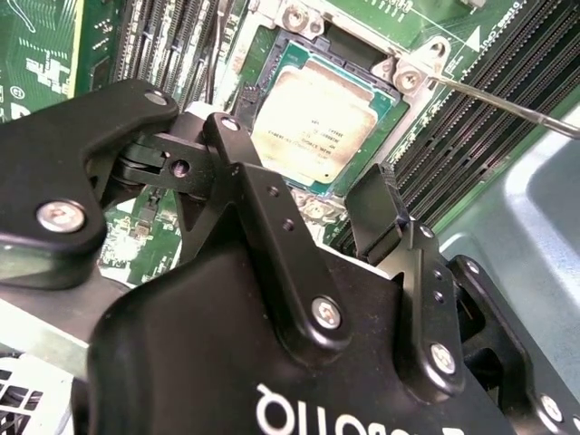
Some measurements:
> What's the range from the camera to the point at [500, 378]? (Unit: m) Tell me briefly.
Around 0.098m.
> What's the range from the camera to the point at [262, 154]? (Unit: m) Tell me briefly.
Around 0.150m.
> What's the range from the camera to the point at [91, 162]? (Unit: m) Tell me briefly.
Around 0.078m.
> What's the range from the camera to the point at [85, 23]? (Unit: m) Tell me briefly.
Around 0.099m.
